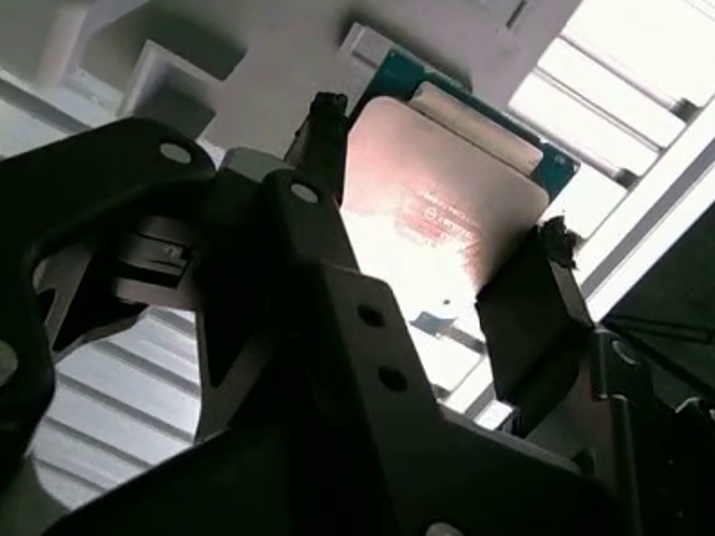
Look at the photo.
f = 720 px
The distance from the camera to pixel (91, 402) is 0.443 m.
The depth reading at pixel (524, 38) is 0.297 m.
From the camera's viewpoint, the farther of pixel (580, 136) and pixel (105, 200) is pixel (580, 136).
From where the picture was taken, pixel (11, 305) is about 0.072 m away.
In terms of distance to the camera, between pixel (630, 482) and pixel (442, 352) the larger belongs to pixel (442, 352).
